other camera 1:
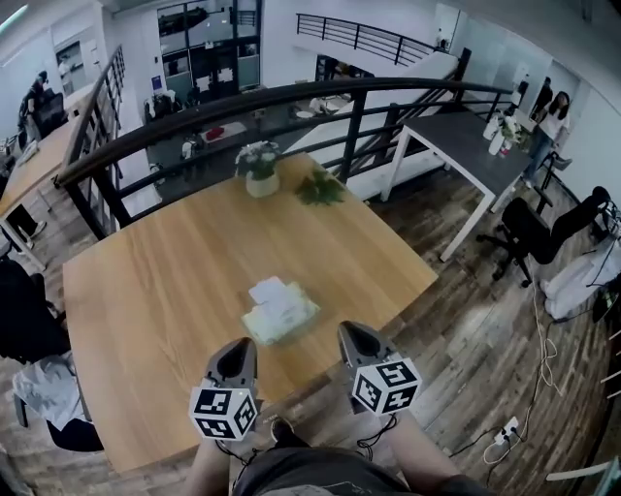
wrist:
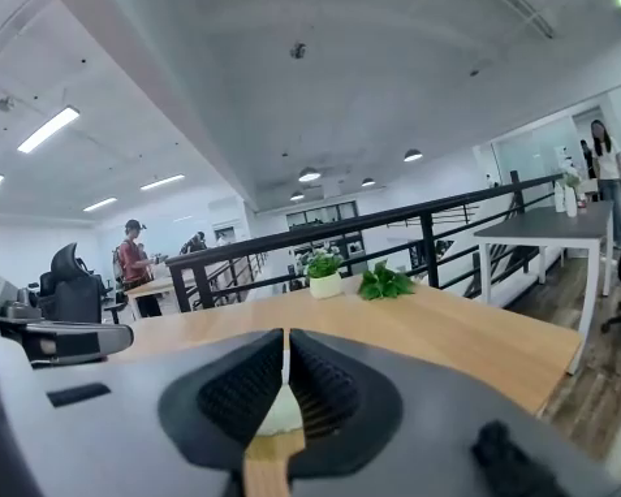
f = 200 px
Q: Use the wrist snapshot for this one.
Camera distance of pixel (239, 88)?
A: 2.41 m
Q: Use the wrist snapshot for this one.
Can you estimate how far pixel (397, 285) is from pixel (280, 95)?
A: 3.63 m
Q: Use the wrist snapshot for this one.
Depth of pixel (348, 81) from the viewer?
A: 2.76 m
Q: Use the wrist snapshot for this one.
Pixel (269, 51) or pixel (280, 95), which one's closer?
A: Pixel (269, 51)
